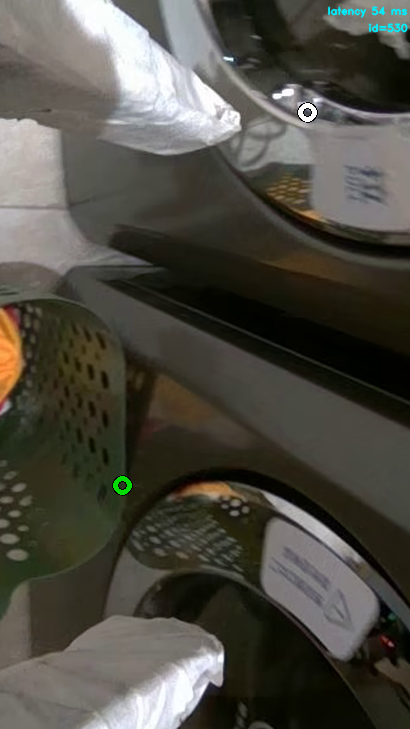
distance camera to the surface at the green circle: 0.701 m
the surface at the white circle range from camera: 0.458 m
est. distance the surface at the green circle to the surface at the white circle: 0.381 m
